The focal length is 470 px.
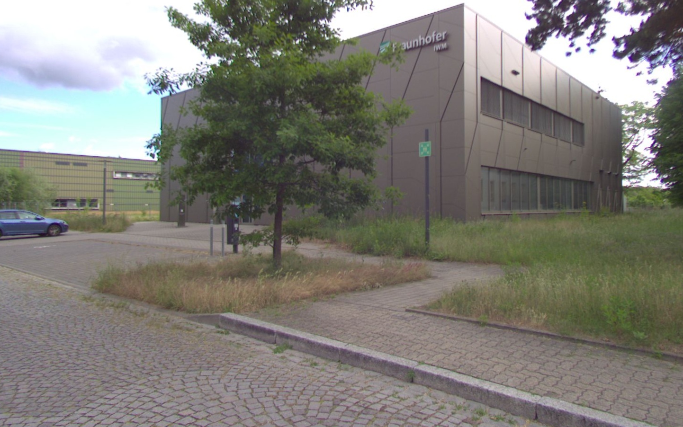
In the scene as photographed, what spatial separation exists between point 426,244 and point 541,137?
56.2ft

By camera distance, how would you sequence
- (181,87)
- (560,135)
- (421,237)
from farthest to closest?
(560,135), (421,237), (181,87)

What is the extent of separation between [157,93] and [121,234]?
21.7 m

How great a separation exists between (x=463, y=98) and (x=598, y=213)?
19348mm

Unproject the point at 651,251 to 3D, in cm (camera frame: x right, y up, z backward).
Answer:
(817, -96, -1232)

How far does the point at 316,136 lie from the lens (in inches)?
312

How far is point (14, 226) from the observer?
23.9 meters

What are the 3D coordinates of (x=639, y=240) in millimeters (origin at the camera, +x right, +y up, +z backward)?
(9936, -861, -15572)

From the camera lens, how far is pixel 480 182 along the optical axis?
21.1 m

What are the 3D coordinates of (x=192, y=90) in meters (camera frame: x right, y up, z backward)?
(-2.97, 2.39, -9.36)

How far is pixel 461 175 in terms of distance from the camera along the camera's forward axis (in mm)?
20425

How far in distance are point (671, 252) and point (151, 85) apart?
12.7 meters

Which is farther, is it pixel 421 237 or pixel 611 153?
pixel 611 153

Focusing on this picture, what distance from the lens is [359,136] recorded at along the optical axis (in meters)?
9.08

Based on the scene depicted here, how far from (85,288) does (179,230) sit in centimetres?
2044

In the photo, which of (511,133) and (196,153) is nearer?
(196,153)

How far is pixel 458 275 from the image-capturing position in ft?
34.4

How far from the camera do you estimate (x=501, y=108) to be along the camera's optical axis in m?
23.5

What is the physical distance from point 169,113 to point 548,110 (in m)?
28.1

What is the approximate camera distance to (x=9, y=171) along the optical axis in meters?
66.3

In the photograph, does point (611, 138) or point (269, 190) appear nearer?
point (269, 190)

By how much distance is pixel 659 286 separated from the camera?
6771 mm

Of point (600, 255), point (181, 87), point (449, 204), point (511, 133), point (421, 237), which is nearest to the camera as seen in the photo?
point (181, 87)
